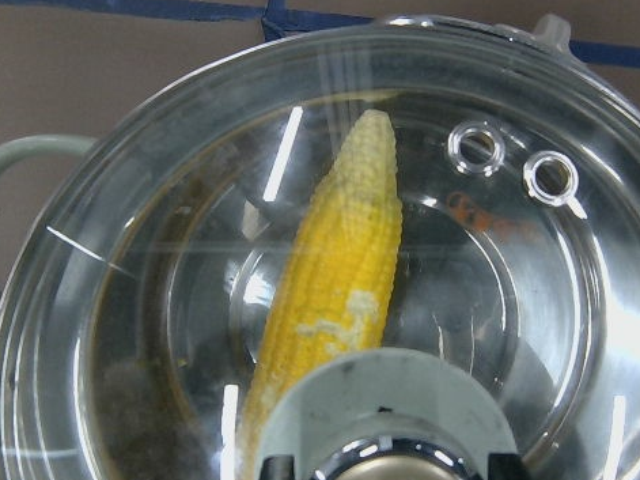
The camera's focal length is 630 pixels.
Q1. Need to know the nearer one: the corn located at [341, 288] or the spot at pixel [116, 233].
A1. The spot at pixel [116, 233]

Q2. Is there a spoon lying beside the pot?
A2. No, there is no spoon in view.

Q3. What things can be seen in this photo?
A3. A corn cob, a clear lid with a knob, a pot and a brown surface

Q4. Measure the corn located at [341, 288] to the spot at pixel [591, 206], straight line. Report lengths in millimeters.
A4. 92 millimeters

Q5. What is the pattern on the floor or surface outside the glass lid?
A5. Brown with dark blue lines

